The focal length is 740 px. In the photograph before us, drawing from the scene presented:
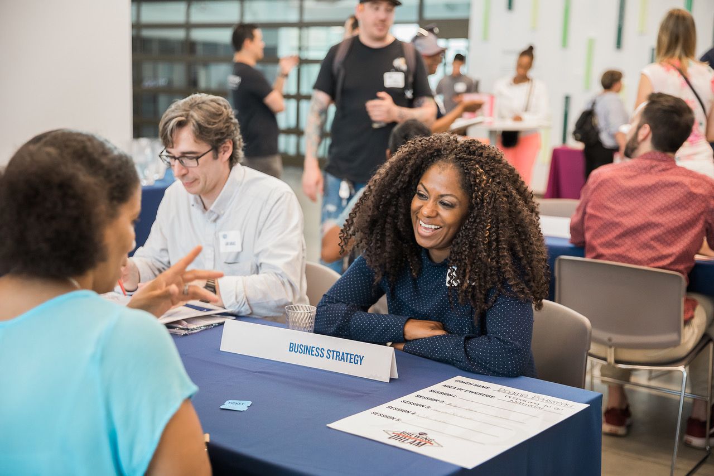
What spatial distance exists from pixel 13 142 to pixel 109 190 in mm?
3486

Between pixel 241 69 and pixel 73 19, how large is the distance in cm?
138

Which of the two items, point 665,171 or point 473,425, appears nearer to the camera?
point 473,425

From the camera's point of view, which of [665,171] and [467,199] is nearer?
[467,199]

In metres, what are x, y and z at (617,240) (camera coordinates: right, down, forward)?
(1.10, 0.01, 3.13)

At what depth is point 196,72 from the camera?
15133 millimetres

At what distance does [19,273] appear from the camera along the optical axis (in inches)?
40.8

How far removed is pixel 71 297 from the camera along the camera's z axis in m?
1.01

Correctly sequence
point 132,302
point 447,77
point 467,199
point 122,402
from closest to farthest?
point 122,402 → point 132,302 → point 467,199 → point 447,77

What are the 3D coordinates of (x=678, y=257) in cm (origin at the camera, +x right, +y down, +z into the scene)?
(130, 8, 299)

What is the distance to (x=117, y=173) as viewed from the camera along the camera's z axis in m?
1.07

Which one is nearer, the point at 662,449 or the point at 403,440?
the point at 403,440

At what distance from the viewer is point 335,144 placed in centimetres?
412

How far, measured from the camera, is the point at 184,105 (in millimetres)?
2521

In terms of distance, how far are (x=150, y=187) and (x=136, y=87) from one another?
40.4ft

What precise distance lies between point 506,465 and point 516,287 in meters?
0.67

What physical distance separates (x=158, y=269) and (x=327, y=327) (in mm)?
952

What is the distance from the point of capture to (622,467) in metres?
2.96

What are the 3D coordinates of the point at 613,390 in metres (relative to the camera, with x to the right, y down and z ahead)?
(1.17, 0.70, 3.37)

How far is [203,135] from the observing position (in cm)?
250

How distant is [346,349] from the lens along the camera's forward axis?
5.56 feet

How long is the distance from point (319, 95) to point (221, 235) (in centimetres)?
179

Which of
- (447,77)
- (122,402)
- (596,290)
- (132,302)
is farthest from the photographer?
(447,77)
